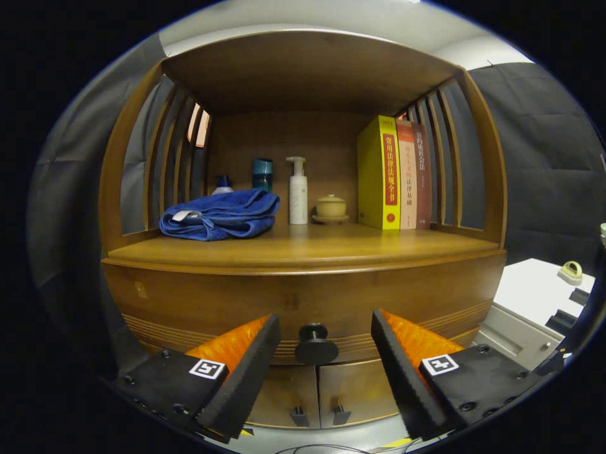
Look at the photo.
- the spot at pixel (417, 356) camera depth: 7.3 cm
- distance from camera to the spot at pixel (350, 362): 20.1 cm
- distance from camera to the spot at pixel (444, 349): 7.1 cm
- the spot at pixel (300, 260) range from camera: 19.9 cm
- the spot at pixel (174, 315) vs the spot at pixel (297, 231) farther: The spot at pixel (297, 231)
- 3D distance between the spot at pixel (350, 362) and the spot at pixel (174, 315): 23.0 cm
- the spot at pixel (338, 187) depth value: 56.0 cm
